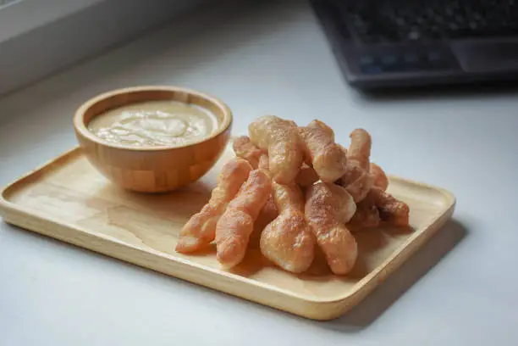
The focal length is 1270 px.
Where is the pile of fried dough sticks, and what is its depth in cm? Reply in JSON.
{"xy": [294, 197], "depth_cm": 82.8}
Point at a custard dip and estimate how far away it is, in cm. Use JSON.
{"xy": [154, 124], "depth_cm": 90.8}
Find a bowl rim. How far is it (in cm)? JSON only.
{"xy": [148, 88], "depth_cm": 94.0}
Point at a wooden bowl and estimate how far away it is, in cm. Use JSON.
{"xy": [151, 158], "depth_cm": 86.0}
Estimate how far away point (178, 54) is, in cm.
120.0
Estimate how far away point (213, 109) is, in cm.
92.3
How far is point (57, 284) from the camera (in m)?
0.801
